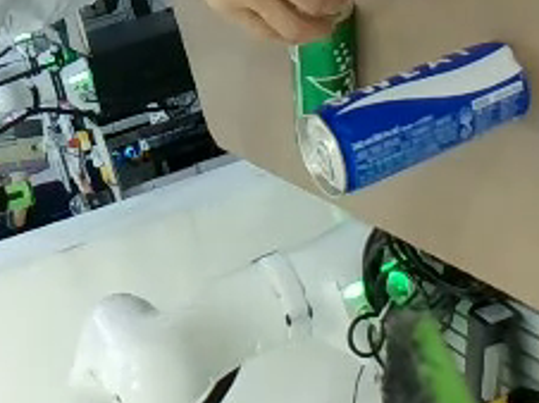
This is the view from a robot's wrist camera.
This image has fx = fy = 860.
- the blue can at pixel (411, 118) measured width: 49 millimeters
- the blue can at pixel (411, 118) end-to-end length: 140 millimeters
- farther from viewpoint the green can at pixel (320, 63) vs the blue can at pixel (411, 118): the green can
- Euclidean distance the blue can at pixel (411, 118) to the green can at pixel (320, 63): 209 millimeters
